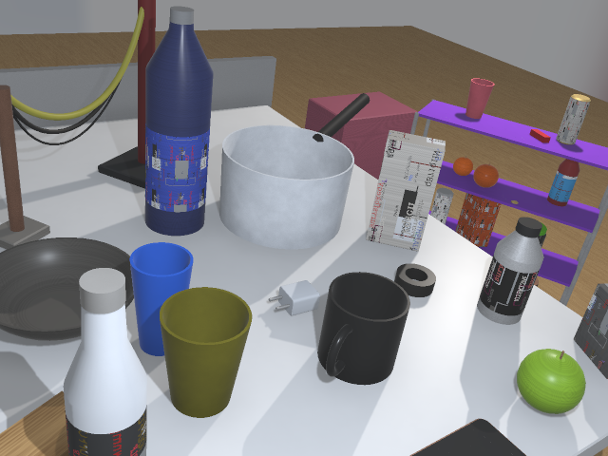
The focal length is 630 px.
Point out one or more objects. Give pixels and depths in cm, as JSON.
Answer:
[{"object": "bottle", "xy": [178, 129], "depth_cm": 83.7}, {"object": "pot", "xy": [283, 199], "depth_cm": 88.4}, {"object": "mug", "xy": [362, 335], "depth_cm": 67.0}]

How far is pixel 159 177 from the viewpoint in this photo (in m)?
0.88

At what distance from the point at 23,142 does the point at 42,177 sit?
141mm

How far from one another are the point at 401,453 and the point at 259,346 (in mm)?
204

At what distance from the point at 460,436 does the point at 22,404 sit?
43.9cm

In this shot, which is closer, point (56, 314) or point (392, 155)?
point (56, 314)

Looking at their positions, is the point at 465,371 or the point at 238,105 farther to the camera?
the point at 238,105

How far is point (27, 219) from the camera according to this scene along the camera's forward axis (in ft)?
2.88

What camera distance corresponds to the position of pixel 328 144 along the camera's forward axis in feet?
3.37

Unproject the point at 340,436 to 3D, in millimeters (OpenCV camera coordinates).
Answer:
(37, 210, 637)

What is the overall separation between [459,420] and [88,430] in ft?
1.29

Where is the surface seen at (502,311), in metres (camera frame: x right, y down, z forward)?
(0.260, 0.109, 0.829)

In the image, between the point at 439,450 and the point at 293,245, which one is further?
the point at 293,245

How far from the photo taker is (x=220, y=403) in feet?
2.08

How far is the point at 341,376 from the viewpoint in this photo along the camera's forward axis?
705 millimetres

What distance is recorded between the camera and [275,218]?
2.954ft

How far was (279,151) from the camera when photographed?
1.06 meters

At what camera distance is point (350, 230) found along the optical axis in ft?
3.29
